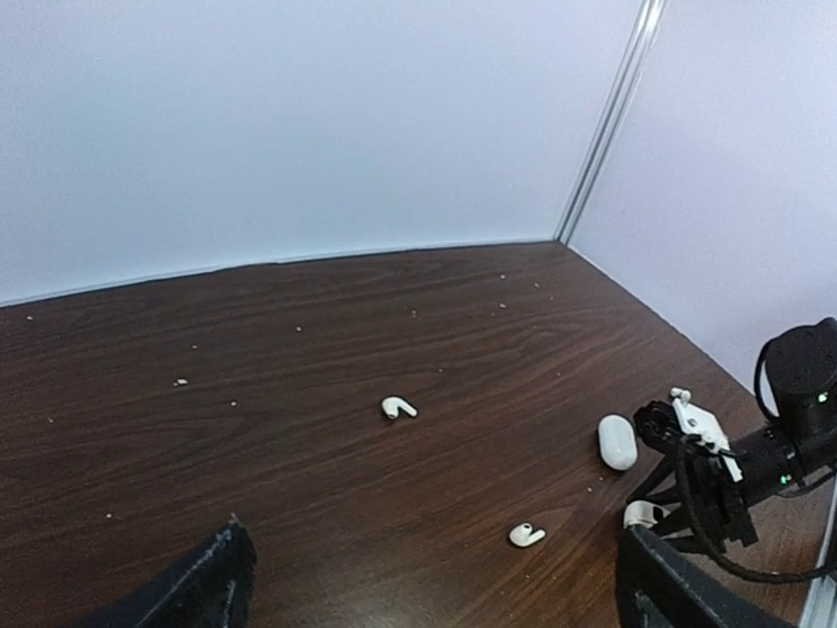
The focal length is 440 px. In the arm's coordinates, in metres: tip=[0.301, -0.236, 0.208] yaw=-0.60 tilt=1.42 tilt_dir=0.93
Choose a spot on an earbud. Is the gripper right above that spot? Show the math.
Earbud: at (521, 535)
Where the gripper would land: below the image
Offset right in the image ≈ 0.115 m
Offset up in the image ≈ 0.120 m
Image right, in the arm's axes = (cos(yaw), sin(yaw)) = (cos(-0.60), sin(-0.60)) = (0.825, -0.565)
Image up, in the arm's axes = (-sin(yaw), cos(yaw)) = (0.565, 0.825)
Move = offset right × image right + offset up × image up = 0.115 × (0.825, -0.565) + 0.120 × (0.565, 0.825) = (0.163, 0.034) m
New position = tip + move = (0.301, -0.236) + (0.163, 0.034) = (0.464, -0.202) m
Distance to move = √(0.163² + 0.034²) = 0.167 m
Lined up (within 0.02 m)? 0.167 ≥ 0.02, so no
